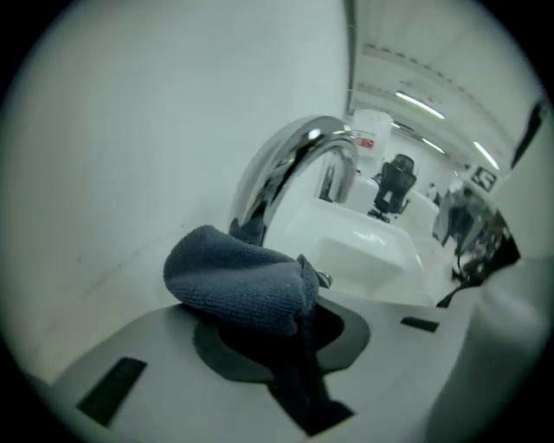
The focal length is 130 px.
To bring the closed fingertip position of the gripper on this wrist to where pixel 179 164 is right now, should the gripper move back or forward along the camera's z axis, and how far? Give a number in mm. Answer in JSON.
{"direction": "back", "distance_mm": 27}

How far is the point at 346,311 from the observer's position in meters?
0.058

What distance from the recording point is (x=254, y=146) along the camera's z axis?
0.514ft

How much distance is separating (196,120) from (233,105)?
4.5cm

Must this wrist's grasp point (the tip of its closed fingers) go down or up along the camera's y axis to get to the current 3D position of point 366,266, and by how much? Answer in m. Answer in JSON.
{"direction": "down", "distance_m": 0.093}

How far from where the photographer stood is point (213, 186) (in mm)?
123

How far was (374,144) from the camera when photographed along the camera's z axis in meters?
0.620

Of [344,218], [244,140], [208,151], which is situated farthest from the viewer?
[344,218]

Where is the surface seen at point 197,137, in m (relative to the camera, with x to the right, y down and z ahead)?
(-0.064, -0.068, 0.086)

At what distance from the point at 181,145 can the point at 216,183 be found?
0.173 ft

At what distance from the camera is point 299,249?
0.341m

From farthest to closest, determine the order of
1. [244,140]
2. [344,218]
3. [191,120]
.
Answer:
[344,218] → [244,140] → [191,120]

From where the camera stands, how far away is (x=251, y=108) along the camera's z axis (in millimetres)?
121

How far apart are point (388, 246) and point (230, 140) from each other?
0.539 meters

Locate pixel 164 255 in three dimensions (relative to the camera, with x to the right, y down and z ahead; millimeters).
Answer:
(-100, 31, 94)

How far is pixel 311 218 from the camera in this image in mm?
454

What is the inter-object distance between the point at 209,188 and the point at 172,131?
61mm

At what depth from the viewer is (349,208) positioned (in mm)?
882

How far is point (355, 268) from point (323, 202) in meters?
0.296

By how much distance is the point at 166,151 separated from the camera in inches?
2.74

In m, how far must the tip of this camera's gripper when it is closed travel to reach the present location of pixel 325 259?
0.339

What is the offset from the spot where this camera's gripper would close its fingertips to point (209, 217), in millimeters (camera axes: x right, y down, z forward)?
(-82, -57, 23)

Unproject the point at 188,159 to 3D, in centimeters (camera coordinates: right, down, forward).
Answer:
(-7.1, -4.9, 8.7)

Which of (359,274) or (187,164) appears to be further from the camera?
(359,274)

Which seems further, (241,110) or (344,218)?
(344,218)

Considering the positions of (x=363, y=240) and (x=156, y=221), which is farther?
(x=363, y=240)

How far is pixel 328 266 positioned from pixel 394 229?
347 mm
